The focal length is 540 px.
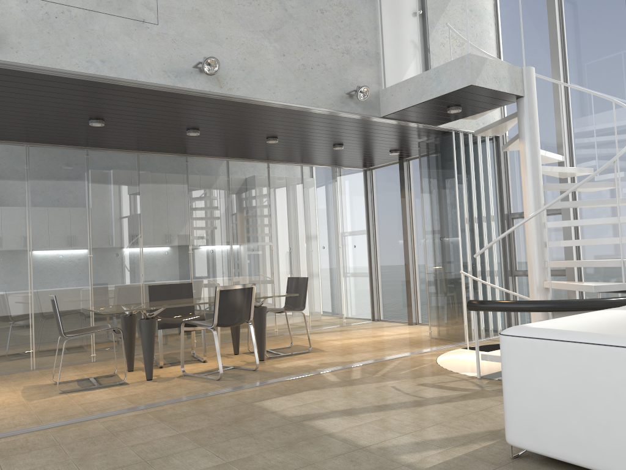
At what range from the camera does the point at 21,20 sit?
4044 mm

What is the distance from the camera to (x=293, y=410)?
4.11m

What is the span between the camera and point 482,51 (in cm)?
667

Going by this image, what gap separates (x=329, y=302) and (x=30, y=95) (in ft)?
18.2

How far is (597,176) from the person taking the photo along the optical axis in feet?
21.0

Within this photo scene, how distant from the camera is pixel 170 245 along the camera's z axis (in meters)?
7.44

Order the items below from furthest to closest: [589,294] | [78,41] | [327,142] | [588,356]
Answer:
[327,142] → [589,294] → [78,41] → [588,356]

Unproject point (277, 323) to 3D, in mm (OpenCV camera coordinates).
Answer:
(-539, 1355, 8318)

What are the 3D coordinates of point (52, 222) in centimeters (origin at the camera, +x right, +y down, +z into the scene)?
(-317, -15, 662)

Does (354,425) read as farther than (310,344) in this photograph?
No

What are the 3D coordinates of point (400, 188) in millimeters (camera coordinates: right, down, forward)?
(1459, -773, 9078)

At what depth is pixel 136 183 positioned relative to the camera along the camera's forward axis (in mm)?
7258

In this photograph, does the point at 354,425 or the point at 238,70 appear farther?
the point at 238,70

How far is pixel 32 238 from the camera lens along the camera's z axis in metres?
6.50

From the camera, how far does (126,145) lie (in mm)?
6885

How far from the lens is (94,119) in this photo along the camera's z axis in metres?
5.59

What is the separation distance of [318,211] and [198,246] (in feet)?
7.20

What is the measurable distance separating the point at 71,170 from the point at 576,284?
583 centimetres

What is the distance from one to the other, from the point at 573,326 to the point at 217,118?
13.4 ft

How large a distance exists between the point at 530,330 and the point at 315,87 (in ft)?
11.8

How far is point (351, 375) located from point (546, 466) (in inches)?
101

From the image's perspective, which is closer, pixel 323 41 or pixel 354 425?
pixel 354 425

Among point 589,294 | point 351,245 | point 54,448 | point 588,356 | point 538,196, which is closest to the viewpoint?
point 588,356
